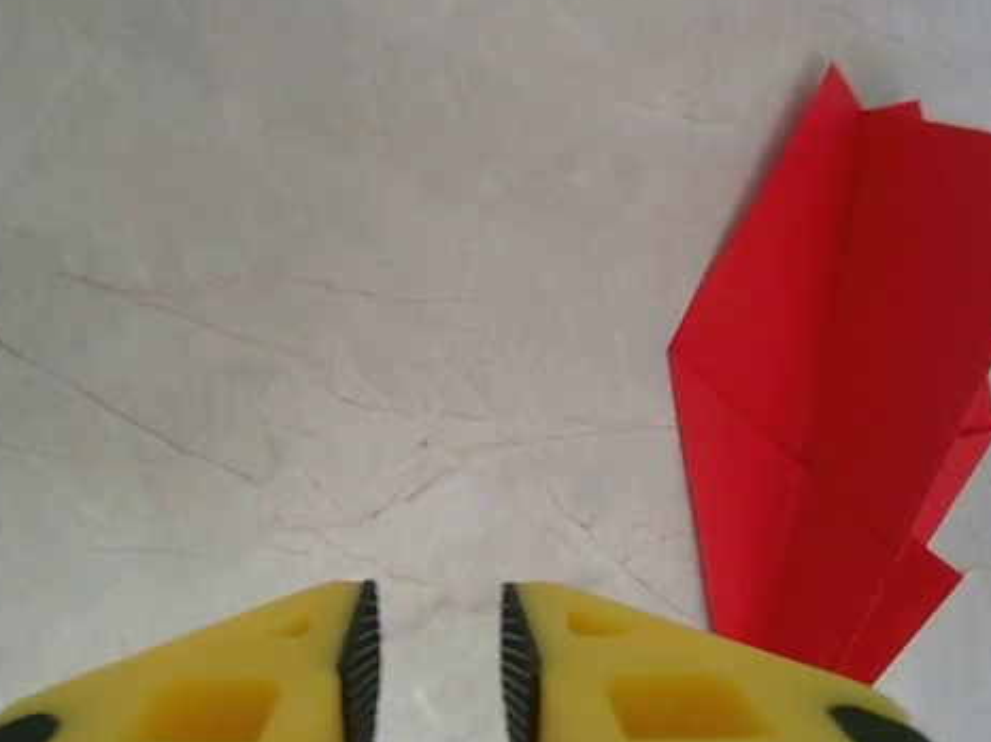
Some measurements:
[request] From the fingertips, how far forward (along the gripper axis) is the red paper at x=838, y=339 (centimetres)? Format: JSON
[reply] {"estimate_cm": 13.3}
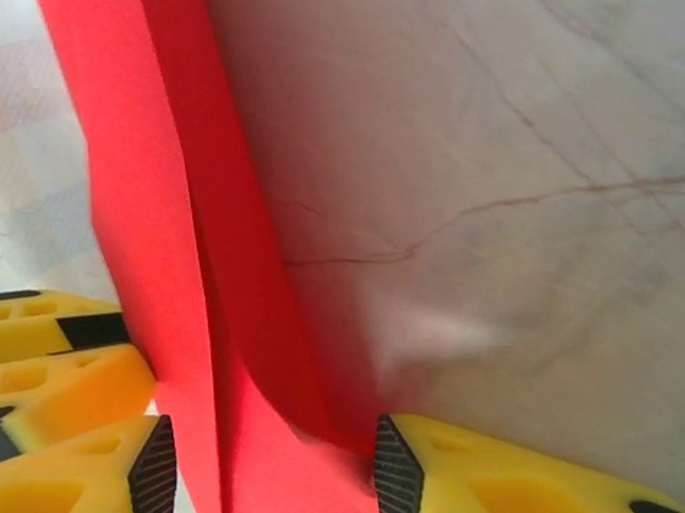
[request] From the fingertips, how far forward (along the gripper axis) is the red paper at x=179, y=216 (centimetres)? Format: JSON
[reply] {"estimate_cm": 2.6}
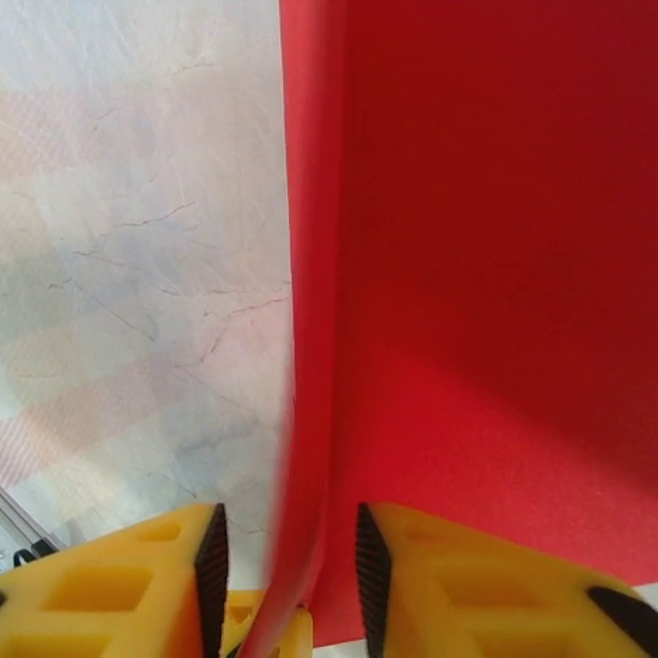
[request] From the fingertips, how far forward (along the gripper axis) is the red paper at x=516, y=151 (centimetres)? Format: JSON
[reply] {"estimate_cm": 2.6}
